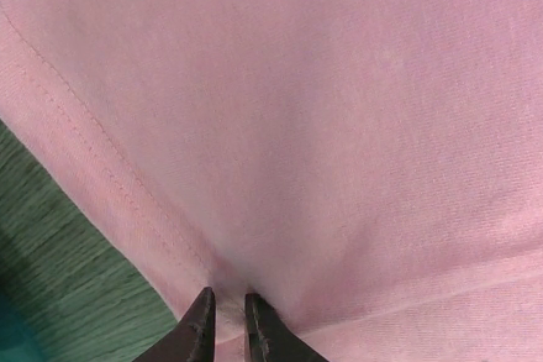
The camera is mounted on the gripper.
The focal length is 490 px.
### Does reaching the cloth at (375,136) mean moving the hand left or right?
right

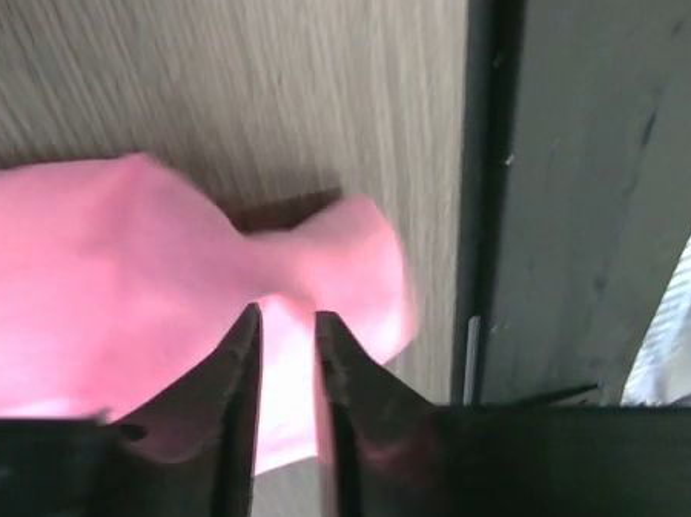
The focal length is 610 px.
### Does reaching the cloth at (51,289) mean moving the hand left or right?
left

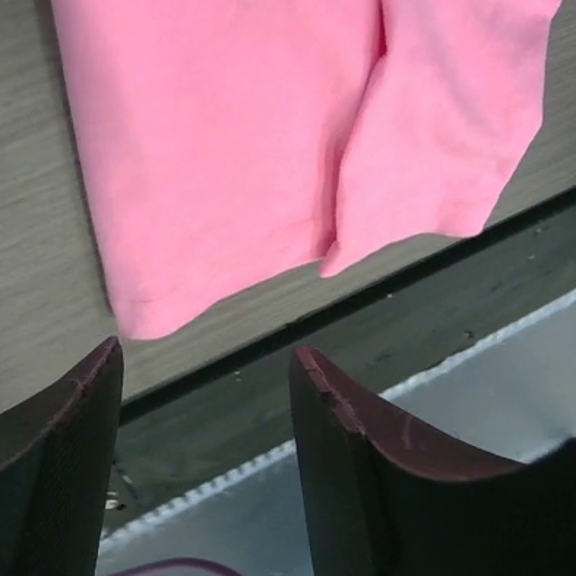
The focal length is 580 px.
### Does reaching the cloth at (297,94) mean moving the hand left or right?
right

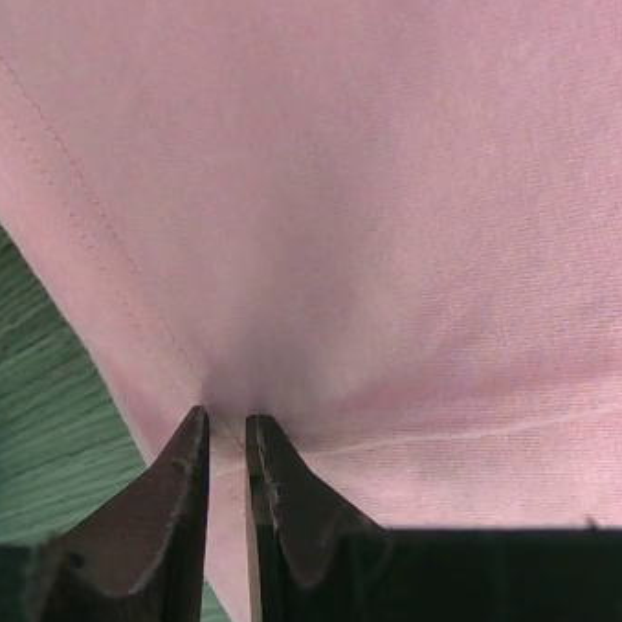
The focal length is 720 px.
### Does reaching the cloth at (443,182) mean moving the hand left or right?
right

